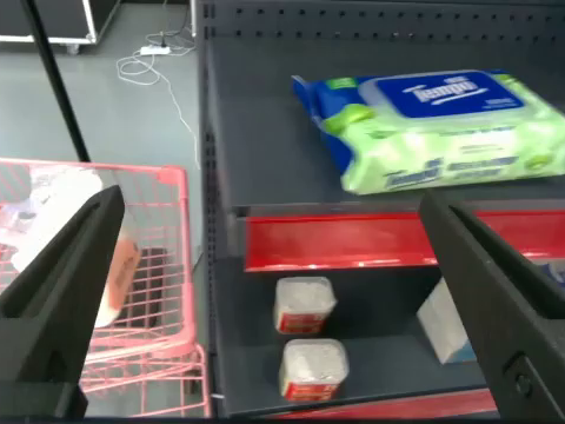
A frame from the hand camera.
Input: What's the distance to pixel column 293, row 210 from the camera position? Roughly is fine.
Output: Roughly 26 centimeters from the viewpoint.
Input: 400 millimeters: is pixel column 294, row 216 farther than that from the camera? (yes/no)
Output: No
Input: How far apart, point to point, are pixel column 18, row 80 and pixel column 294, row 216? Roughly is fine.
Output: 250 centimeters or so.
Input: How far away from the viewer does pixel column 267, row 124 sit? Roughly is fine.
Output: Estimated at 34 centimeters.
